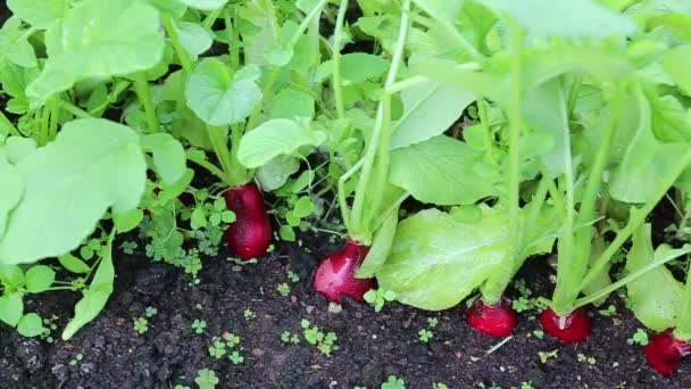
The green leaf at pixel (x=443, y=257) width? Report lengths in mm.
54 mm
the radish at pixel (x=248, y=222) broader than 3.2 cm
no
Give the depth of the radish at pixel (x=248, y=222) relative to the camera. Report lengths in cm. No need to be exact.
79 cm
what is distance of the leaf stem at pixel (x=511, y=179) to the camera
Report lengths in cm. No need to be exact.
67 cm
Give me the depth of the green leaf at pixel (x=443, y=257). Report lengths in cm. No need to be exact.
77 cm
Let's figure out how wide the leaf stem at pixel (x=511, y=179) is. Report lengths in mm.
6 mm
